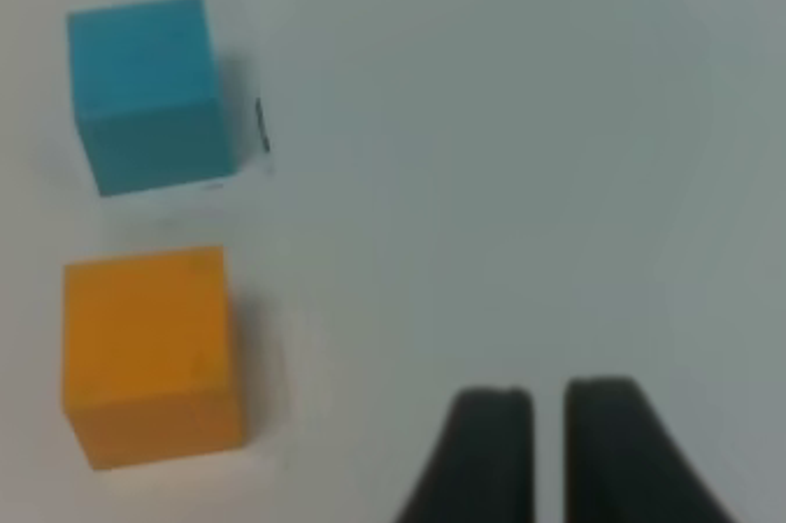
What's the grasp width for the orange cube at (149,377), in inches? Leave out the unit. 1.7
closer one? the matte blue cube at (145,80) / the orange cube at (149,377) orange cube
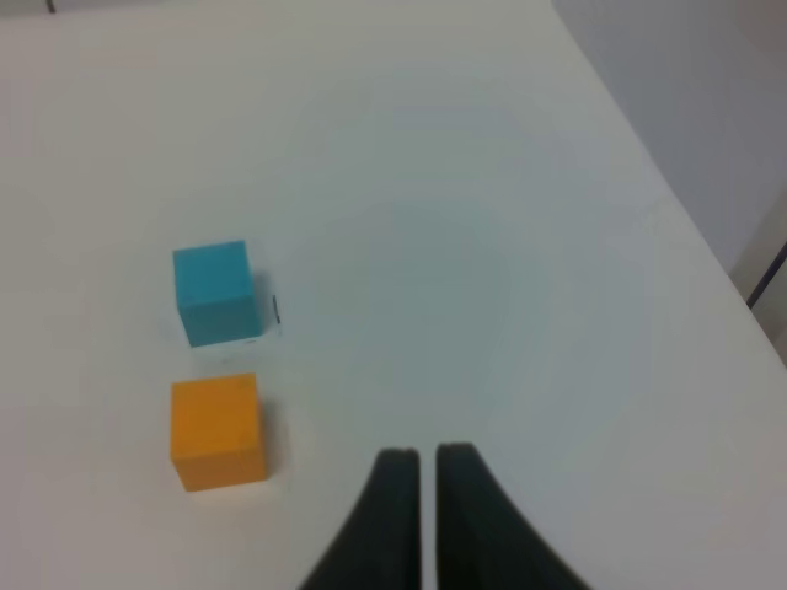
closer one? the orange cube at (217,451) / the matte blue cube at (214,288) orange cube
